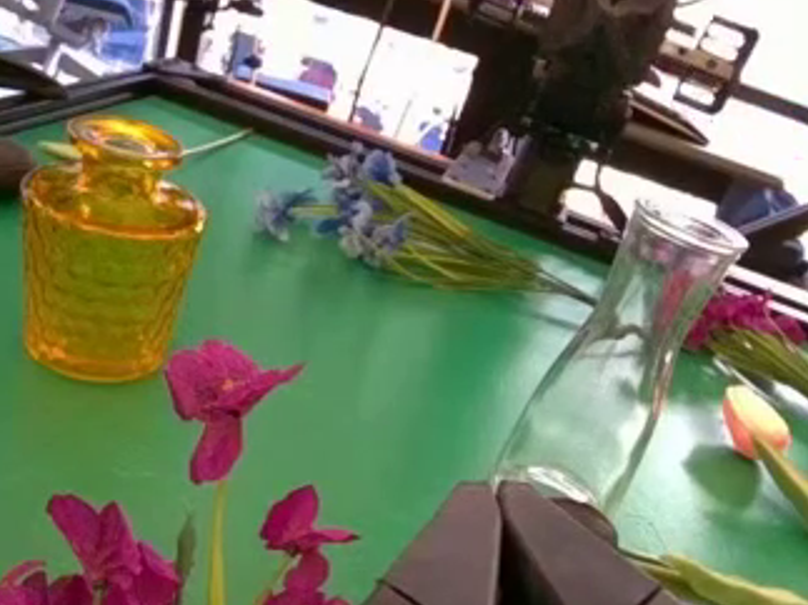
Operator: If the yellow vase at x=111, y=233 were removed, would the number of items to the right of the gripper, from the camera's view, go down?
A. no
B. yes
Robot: A. no
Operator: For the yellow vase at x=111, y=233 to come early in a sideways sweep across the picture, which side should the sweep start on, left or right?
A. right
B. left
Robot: B. left
